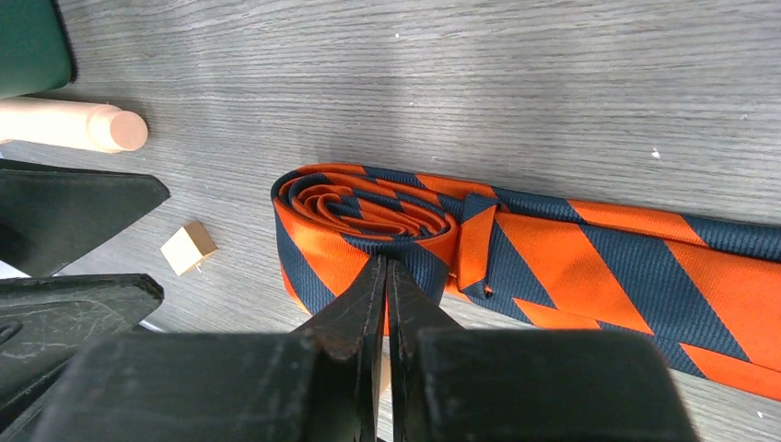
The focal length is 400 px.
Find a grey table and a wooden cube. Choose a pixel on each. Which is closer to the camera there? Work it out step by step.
Grey table: pixel (460, 83), depth ≈ 14.7 cm
Wooden cube: pixel (188, 247), depth ≈ 27.7 cm
Depths: 14.7 < 27.7
Closer to the camera: grey table
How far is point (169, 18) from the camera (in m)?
0.213
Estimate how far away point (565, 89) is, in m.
0.130
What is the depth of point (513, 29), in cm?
13.1
